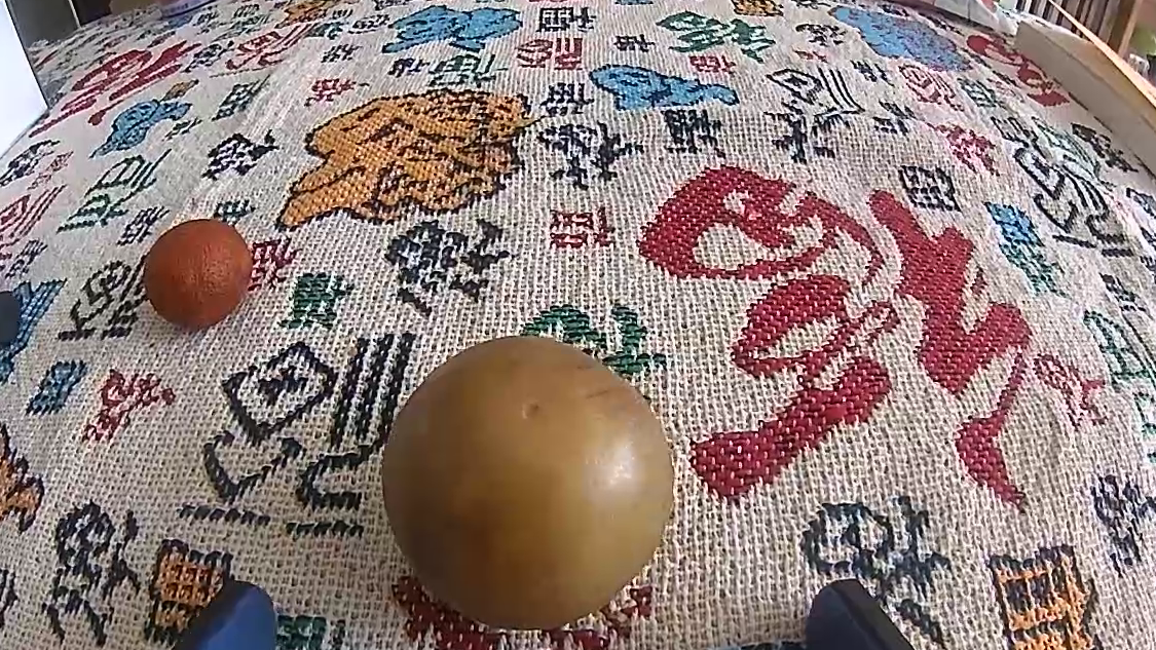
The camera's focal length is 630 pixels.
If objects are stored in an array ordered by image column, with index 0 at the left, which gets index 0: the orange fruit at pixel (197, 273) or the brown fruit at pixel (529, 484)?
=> the orange fruit
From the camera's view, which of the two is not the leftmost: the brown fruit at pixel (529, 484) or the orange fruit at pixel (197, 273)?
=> the brown fruit
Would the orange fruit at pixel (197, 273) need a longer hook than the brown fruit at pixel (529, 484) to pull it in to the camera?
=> yes
